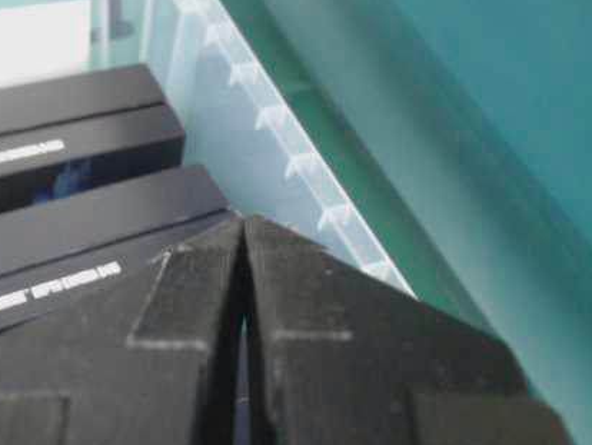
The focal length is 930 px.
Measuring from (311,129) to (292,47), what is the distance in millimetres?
93

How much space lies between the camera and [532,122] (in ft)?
1.703

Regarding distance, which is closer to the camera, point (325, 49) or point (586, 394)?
point (586, 394)

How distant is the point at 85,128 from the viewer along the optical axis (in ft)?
1.418

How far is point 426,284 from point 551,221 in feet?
0.282

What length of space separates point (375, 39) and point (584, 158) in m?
0.204

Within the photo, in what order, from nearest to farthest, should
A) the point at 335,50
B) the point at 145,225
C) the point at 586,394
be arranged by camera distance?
the point at 145,225
the point at 586,394
the point at 335,50

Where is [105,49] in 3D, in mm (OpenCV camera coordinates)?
(-101, -92, 487)

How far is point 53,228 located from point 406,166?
287 millimetres

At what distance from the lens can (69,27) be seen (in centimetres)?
46.8

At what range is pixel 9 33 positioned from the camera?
0.452m

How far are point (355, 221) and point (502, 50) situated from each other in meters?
0.216

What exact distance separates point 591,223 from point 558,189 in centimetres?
2.8

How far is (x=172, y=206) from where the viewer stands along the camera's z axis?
0.408 meters

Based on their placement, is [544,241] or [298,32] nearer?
[544,241]

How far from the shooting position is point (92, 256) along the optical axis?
0.383 metres

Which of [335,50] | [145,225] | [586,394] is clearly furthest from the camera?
[335,50]

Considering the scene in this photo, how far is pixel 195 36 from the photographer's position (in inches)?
17.65

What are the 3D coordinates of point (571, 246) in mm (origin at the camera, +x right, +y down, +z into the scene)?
(147, 13, 506)

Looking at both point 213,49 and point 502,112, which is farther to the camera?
point 502,112

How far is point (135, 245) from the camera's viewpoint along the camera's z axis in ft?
1.284

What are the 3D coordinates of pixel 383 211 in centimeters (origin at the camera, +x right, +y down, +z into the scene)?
(5.6, -0.7, 59.8)

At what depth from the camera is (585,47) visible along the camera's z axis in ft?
1.563
